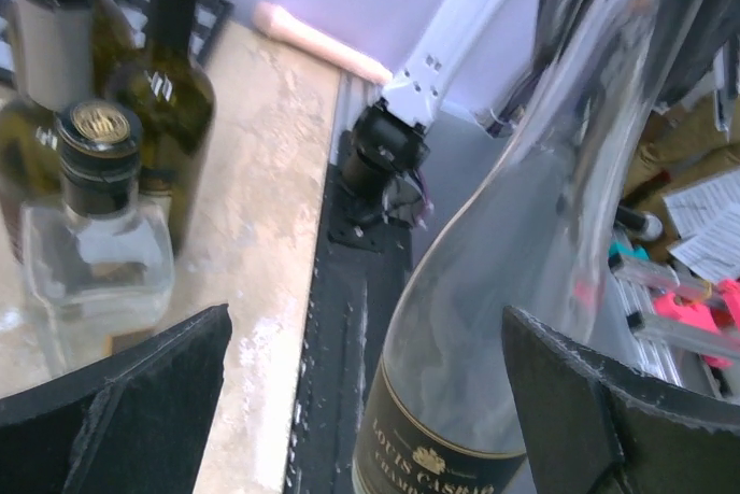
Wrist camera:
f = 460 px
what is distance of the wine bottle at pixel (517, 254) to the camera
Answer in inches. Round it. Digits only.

6

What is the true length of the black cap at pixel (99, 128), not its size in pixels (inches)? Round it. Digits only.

2

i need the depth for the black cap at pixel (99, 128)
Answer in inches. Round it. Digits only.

7

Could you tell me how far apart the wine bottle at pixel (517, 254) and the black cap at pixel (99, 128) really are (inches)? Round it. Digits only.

7

